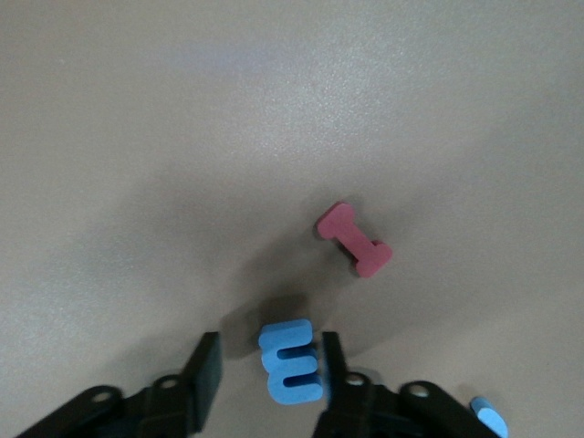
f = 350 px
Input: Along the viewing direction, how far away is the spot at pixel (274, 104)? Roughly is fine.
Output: It's roughly 14 centimeters from the lens.
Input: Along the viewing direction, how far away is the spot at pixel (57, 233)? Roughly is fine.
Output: It's roughly 15 centimeters from the lens.
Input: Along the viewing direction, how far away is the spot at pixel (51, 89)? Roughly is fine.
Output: It's roughly 14 centimeters from the lens.
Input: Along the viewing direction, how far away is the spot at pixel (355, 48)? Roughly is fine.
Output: It's roughly 14 centimeters from the lens.
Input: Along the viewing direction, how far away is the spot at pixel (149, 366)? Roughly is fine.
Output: It's roughly 16 centimeters from the lens.
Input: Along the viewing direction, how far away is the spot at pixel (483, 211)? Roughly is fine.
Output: It's roughly 15 centimeters from the lens.
